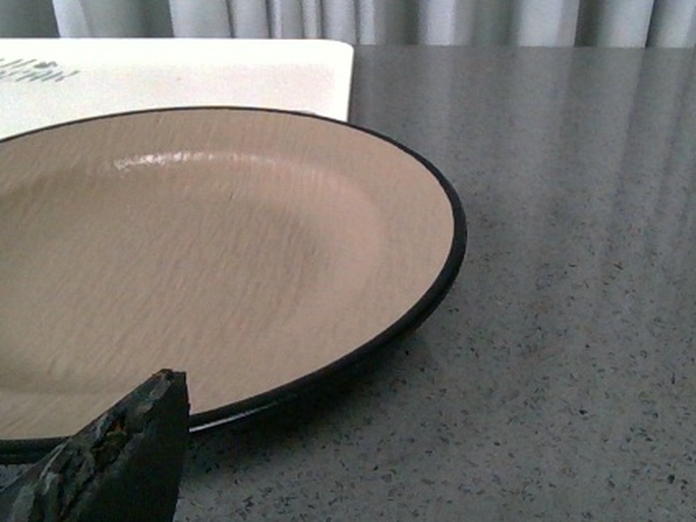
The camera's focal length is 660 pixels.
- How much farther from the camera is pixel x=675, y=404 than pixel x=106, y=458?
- 5.5 in
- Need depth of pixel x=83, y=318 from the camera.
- 9.5 in
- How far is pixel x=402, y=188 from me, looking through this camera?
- 10.6 in
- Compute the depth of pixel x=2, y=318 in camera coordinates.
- 9.4 in
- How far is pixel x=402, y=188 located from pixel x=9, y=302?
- 6.1 in
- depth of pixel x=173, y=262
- 10.7 in
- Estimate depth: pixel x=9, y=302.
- 9.7 in
